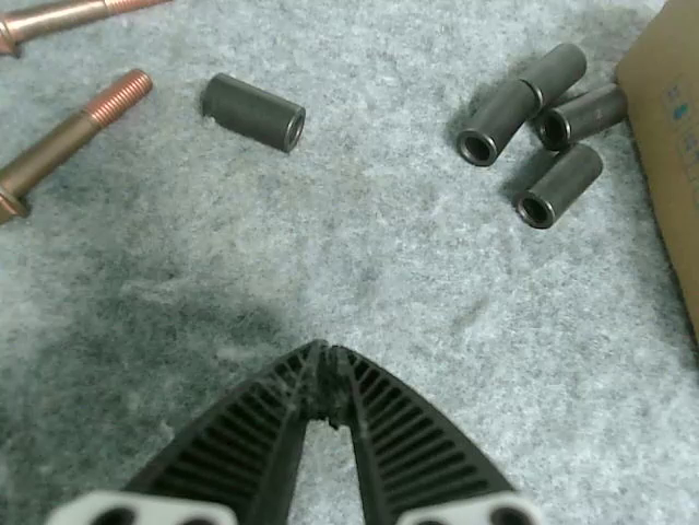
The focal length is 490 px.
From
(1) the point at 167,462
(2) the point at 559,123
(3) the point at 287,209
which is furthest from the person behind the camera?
(2) the point at 559,123

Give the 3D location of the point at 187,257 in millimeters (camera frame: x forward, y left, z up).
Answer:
(165, 58, 2)

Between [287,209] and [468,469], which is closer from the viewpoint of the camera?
[468,469]

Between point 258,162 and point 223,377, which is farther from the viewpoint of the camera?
point 258,162

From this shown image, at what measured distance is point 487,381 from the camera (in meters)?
0.163

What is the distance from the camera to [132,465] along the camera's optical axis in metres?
0.140

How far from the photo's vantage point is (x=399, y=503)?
0.082 m

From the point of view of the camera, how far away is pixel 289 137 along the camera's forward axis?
0.586ft

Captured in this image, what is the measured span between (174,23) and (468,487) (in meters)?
0.204

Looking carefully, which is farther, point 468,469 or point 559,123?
point 559,123

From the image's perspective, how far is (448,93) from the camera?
0.210 metres

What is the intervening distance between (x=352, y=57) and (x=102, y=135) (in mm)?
103

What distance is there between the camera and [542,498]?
5.98 inches

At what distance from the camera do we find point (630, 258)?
0.191 metres

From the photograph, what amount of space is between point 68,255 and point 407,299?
0.112 metres

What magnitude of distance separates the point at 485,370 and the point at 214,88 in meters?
0.137

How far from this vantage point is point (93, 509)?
0.067 metres

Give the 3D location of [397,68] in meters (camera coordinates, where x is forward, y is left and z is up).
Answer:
(0.211, -0.015, 0.083)

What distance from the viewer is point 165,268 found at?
0.162m

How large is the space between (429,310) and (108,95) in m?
0.138

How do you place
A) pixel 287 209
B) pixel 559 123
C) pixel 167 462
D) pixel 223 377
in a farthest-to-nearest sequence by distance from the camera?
1. pixel 559 123
2. pixel 287 209
3. pixel 223 377
4. pixel 167 462

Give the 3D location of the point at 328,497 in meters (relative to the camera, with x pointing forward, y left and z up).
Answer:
(0.144, 0.010, -0.068)

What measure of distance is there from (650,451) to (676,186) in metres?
0.098
